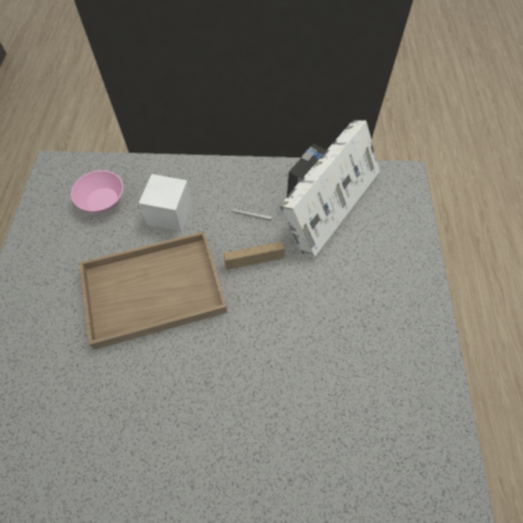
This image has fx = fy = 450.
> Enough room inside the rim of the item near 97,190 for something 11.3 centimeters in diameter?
nope
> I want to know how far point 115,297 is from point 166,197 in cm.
roughly 14.3 centimeters
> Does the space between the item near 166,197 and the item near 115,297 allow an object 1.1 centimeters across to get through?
yep
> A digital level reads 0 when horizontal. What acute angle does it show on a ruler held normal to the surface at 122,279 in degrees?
roughly 90°
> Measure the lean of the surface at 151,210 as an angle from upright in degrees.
roughly 1°
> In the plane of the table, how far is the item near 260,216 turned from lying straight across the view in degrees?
roughly 14°
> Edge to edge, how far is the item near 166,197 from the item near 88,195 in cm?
roughly 4.1 centimeters
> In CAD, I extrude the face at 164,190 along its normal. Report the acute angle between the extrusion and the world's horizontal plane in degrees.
roughly 90°
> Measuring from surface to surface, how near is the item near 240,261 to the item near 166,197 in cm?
roughly 7.9 centimeters
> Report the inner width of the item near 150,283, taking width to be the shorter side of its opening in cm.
roughly 10.6 centimeters
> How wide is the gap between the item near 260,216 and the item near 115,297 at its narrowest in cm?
roughly 5.4 centimeters
